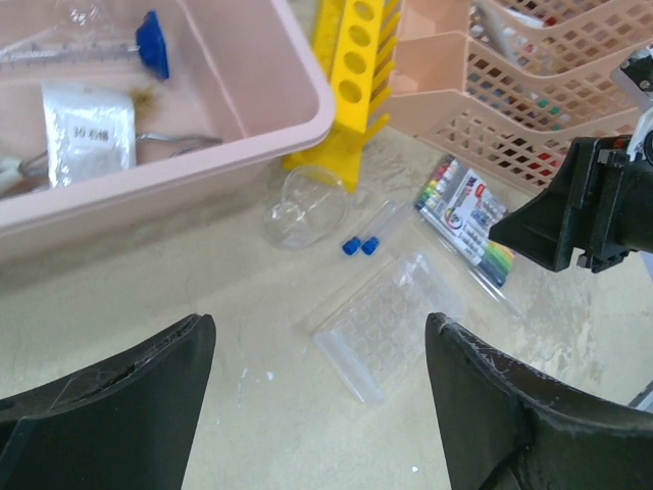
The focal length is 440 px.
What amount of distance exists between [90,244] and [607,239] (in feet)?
1.242

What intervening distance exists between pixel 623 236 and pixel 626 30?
1.213 ft

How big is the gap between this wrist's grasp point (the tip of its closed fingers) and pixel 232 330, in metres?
0.230

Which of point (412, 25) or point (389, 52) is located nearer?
point (389, 52)

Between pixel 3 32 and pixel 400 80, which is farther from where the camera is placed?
pixel 400 80

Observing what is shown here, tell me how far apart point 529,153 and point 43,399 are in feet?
1.752

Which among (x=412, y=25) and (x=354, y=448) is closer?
(x=354, y=448)

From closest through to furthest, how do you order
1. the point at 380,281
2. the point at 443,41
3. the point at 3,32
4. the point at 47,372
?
the point at 47,372, the point at 3,32, the point at 380,281, the point at 443,41

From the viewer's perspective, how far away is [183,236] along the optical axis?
14.39 inches

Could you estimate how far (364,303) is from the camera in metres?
0.423

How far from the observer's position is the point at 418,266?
18.30 inches

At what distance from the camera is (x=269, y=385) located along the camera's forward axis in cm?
36.2

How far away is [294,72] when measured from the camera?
0.962ft

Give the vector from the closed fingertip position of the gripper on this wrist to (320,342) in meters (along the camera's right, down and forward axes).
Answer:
(-0.002, 0.061, 0.243)

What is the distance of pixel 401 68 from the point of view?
52.8 centimetres

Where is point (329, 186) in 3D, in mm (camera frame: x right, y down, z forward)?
(3, -59, 443)

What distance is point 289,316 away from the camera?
1.269ft

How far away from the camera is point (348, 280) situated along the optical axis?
42.3cm

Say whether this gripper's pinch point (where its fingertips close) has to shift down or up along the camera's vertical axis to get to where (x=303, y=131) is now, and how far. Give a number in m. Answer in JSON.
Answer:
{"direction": "up", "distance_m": 0.096}

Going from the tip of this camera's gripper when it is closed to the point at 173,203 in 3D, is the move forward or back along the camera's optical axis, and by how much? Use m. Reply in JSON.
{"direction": "forward", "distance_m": 0.197}

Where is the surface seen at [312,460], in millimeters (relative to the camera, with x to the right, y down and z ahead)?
(-11, 179, 360)

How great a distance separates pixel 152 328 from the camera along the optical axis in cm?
33.6

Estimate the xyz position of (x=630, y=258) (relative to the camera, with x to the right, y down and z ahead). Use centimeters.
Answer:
(46.7, 2.1, 65.3)

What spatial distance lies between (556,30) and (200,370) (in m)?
0.607

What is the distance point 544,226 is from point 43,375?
0.381 meters

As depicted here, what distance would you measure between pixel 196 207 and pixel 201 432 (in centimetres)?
18.0

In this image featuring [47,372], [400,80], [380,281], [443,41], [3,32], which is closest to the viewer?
[47,372]
